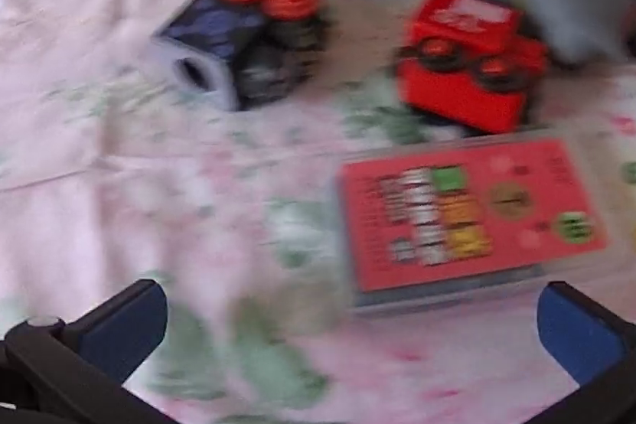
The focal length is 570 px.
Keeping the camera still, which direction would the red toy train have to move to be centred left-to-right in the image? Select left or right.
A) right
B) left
B) left
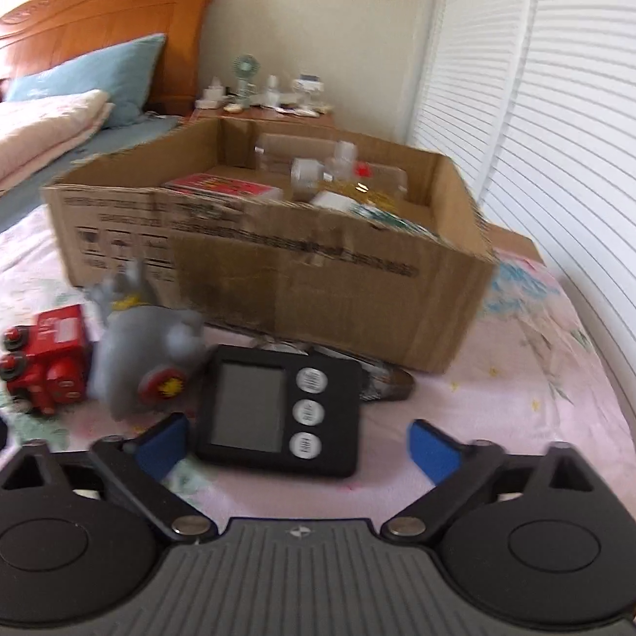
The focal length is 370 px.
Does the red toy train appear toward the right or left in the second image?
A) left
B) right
A) left
